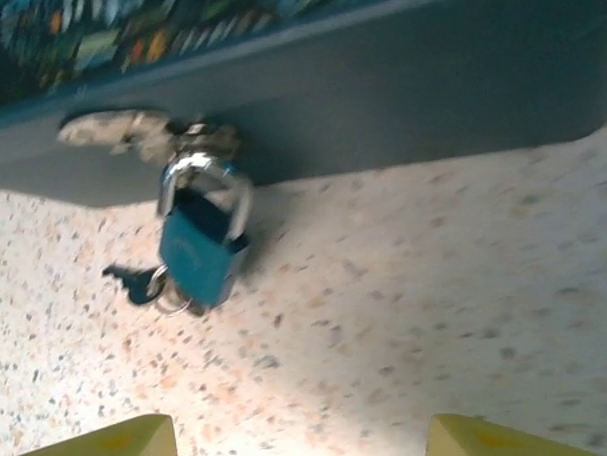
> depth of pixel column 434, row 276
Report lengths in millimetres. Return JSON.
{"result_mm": 128}
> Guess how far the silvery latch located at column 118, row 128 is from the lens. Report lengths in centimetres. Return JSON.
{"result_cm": 9.0}
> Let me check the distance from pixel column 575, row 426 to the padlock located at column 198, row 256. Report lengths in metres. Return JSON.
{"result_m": 0.095}
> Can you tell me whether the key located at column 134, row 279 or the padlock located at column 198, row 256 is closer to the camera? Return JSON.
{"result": "padlock"}
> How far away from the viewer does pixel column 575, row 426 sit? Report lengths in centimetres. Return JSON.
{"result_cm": 11.0}
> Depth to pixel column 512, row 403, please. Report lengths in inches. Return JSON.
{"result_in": 4.6}
